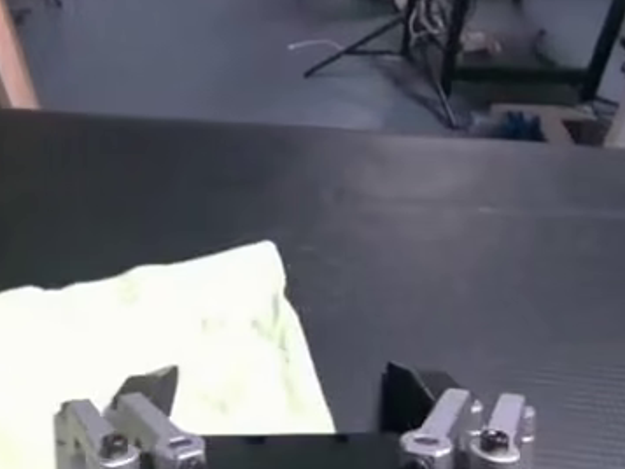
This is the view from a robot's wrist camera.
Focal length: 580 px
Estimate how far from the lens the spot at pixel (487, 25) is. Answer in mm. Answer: 2651 millimetres
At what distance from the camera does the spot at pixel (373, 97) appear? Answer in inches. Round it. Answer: 84 inches
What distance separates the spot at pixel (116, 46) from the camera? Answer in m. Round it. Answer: 2.53 metres
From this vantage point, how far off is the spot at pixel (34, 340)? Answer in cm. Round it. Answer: 24 centimetres
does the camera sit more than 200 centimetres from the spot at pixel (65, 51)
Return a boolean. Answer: true
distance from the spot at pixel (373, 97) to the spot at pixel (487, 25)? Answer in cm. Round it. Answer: 87 centimetres
